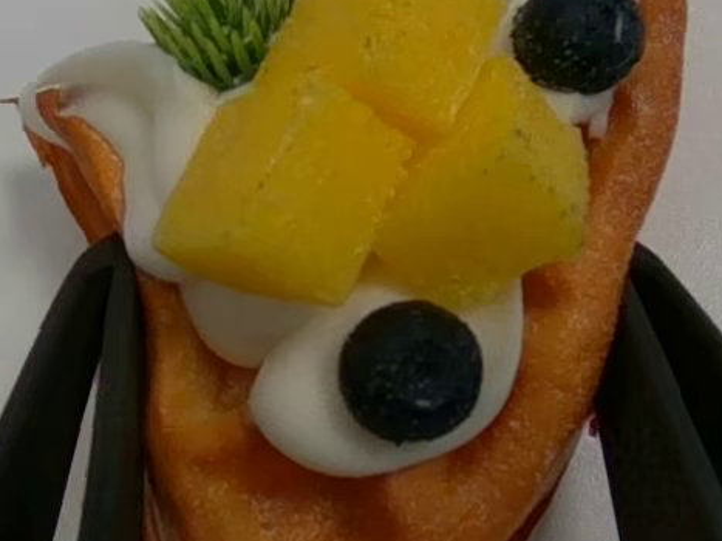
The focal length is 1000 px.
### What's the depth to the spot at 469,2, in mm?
~102 millimeters

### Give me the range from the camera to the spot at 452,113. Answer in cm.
~9.8 centimeters

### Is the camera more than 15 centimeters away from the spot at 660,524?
no

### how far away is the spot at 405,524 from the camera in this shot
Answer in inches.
~4.0 inches

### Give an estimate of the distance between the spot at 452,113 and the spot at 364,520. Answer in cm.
~4.2 centimeters

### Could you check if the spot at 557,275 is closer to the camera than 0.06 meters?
no

